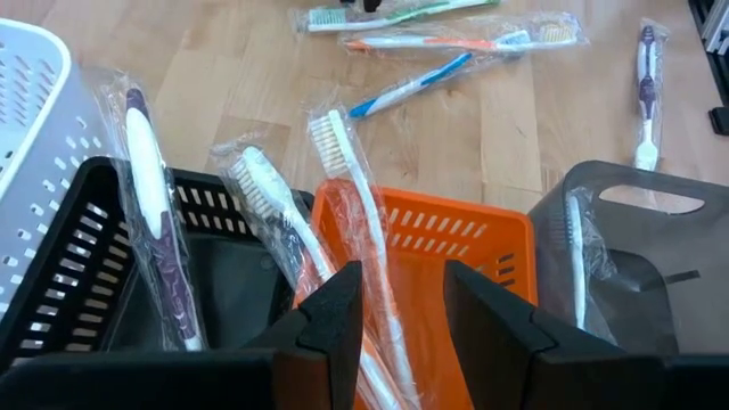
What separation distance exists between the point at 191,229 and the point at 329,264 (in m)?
0.10

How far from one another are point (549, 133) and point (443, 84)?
0.09 meters

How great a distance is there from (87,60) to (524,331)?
31.7 cm

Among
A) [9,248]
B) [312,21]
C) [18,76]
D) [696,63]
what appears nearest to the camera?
[9,248]

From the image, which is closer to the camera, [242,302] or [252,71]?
[242,302]

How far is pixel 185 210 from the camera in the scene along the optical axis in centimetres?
20.1

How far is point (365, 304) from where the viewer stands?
0.561 ft

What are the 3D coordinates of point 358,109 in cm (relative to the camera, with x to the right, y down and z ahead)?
(-0.7, -7.0, 26.0)

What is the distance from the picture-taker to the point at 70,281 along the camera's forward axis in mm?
168

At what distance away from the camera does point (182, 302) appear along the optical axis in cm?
16.9

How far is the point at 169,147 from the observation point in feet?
0.78

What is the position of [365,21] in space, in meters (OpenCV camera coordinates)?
(-0.002, -0.156, 0.305)

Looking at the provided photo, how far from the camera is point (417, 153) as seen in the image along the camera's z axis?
0.26 m

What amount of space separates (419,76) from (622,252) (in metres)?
0.19

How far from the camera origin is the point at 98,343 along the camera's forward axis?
0.621 ft

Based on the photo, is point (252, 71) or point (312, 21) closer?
point (252, 71)

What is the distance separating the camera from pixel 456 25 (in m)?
0.32
